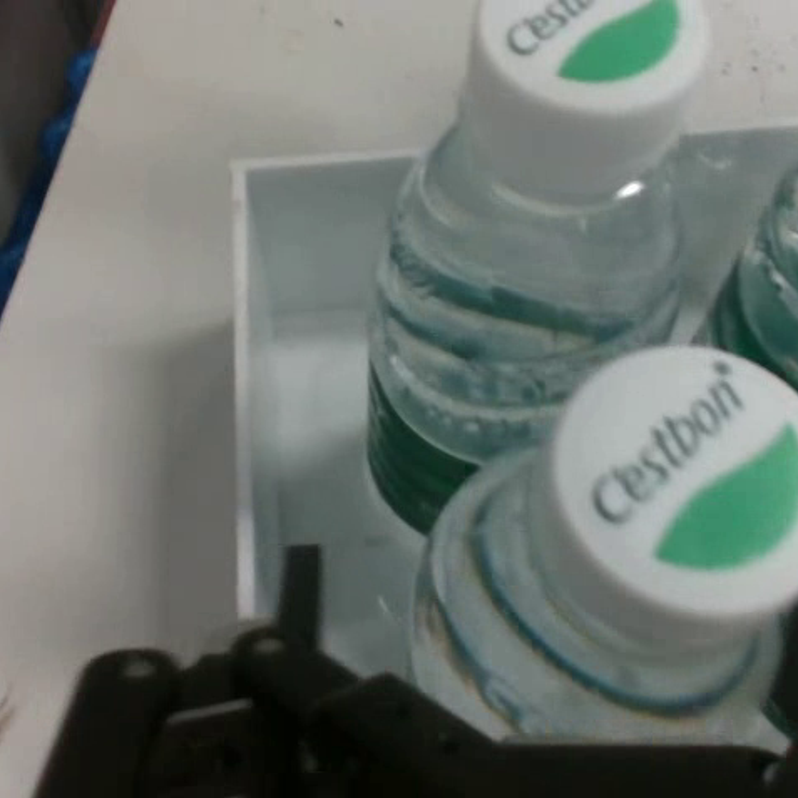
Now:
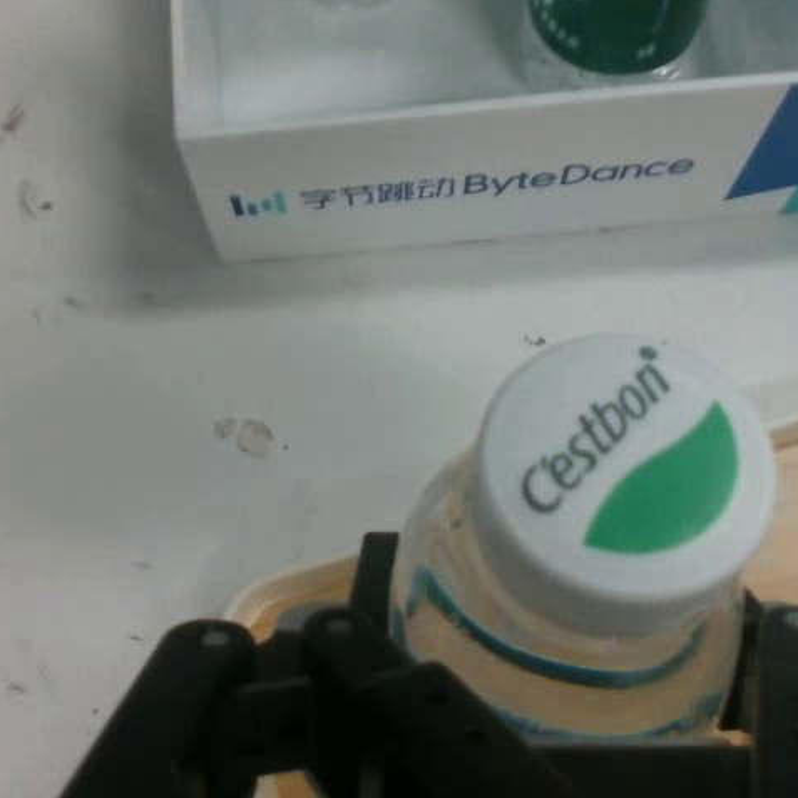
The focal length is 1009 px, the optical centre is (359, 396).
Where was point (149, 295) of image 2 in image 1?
out of view
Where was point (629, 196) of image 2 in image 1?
out of view
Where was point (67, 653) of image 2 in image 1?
out of view
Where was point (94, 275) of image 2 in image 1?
out of view
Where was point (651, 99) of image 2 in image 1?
out of view
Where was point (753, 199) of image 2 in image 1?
out of view
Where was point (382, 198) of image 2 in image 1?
out of view
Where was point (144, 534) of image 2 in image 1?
out of view
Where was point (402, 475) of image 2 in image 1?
out of view
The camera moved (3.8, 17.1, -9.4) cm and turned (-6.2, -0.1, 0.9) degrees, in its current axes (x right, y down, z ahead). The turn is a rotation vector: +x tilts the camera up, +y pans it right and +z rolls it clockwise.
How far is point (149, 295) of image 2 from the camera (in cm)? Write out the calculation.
Same point in image 1: out of view, so can't triangulate
Depth ≈ 36.7 cm
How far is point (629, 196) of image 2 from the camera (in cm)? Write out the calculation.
Same point in image 1: out of view, so can't triangulate
Depth ≈ 34.3 cm
